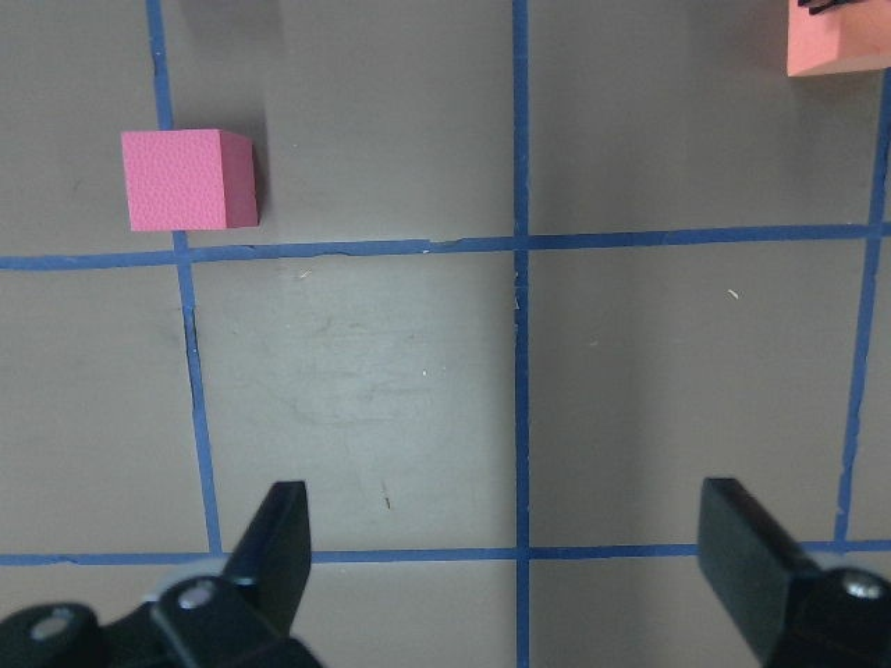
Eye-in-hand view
my fingertips and the orange block at x=845, y=38, less than 50 centimetres apart?

yes

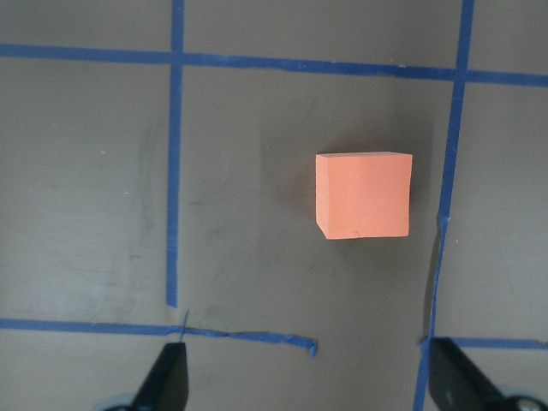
my fingertips and the orange block at x=362, y=187, less than 30 centimetres apart?

yes

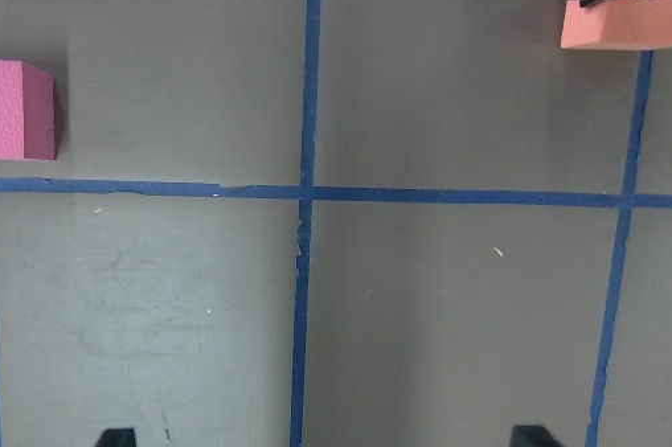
my fingertips and the orange block at x=625, y=21, less than 20 centimetres apart?

no

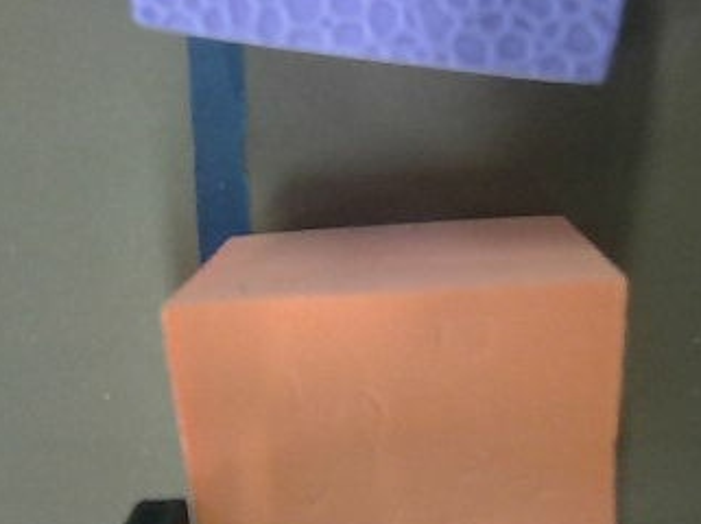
my fingertips and the orange block at x=398, y=391, less than 6 centimetres apart?

yes

